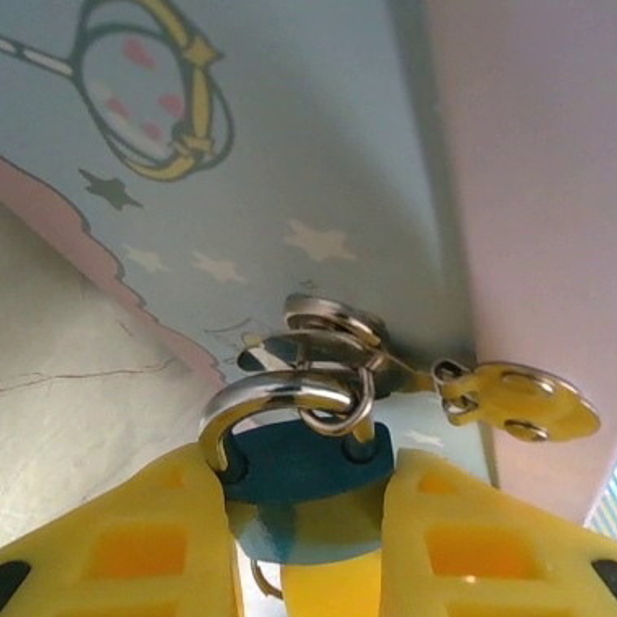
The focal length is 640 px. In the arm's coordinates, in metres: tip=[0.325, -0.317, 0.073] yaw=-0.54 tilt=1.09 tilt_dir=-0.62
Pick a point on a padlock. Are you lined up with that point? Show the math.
Padlock: pixel (303, 490)
Where the gripper would land if lowered straight down: (55, 382)
Error right in the image ≈ -0.007 m (as if seen from straight overhead; perspective puts the point's pixel right of the landing spot)
Error up in the image ≈ 0.010 m (as if seen from straight overhead; perspective puts the point's pixel below the landing spot)
Image right, in the arm's axes = (cos(yaw), sin(yaw)) = (cos(-0.54), sin(-0.54)) = (0.858, -0.514)
Image up, in the arm's axes = (-sin(yaw), cos(yaw)) = (0.514, 0.858)
Move = error right × image right + error up × image up = -0.007 × (0.858, -0.514) + 0.010 × (0.514, 0.858) = (-0.001, 0.012) m
New position = tip + move = (0.325, -0.317) + (-0.001, 0.012) = (0.324, -0.305) m
Length of the move = √((-0.001)² + 0.012²) = 0.012 m
Lined up (within 0.02 m)? 0.012 < 0.02, so yes
